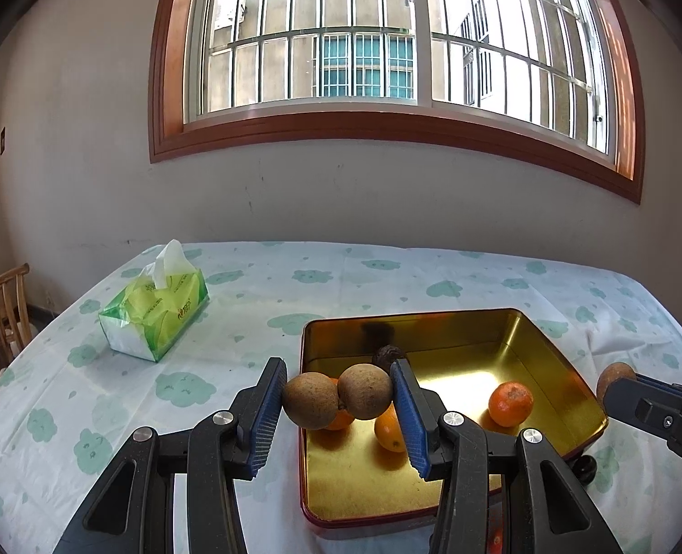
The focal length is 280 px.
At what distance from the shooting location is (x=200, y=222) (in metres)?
0.71

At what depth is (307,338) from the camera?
9.66 inches

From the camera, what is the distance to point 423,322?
0.27m

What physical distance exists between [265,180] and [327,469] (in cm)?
64.2

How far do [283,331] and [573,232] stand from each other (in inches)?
31.49

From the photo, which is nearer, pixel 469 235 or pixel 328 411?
pixel 328 411

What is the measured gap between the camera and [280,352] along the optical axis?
284 mm

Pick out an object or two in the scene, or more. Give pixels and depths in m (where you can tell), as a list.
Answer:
- wooden chair (1, 312)
- green tissue pack (157, 314): 0.259 m
- gold tin tray (558, 362): 0.196 m

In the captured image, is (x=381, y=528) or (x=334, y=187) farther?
(x=334, y=187)

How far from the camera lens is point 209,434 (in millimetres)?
67

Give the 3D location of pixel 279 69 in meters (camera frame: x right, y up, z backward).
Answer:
(-0.194, 0.677, -0.705)

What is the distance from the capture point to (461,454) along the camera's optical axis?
6.0 centimetres

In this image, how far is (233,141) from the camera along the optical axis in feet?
1.99

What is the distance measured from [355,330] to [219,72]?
3.200 ft

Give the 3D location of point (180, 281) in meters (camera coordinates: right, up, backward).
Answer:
(-0.197, -0.003, -0.303)

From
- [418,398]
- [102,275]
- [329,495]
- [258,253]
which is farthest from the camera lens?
[102,275]

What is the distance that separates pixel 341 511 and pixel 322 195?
0.62 m

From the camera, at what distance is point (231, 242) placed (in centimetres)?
57.8
